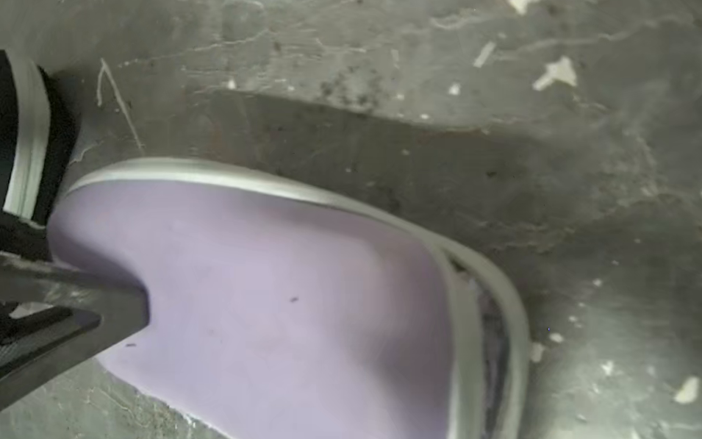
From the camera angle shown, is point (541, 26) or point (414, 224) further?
point (414, 224)

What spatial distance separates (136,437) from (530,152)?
0.249 metres

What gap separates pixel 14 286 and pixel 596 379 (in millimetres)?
183

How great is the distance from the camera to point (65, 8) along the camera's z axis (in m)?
0.306

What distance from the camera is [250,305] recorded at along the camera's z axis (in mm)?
153

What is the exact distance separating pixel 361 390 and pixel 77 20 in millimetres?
278

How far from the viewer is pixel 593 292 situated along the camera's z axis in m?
0.128

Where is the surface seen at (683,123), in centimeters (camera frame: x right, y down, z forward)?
(8.1, -2.2, 11.3)

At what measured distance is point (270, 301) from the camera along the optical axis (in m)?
0.147

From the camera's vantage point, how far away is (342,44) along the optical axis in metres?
0.175

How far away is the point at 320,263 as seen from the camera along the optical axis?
13.6 cm

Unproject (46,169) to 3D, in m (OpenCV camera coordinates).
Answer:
(-0.177, -0.028, 0.303)

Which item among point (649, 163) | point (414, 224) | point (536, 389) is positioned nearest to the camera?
point (649, 163)

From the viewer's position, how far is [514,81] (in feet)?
0.450

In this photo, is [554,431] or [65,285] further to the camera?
[65,285]

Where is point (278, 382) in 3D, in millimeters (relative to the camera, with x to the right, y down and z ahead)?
(-21, 44, 149)

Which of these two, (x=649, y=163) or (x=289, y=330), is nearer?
(x=649, y=163)

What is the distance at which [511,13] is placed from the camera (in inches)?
5.37

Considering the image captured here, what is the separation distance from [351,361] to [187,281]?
0.069m

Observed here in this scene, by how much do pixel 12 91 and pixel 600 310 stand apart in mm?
308

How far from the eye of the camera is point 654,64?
0.115 meters

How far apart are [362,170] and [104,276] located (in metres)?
0.102

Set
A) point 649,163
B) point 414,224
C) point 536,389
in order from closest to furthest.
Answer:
point 649,163 < point 536,389 < point 414,224
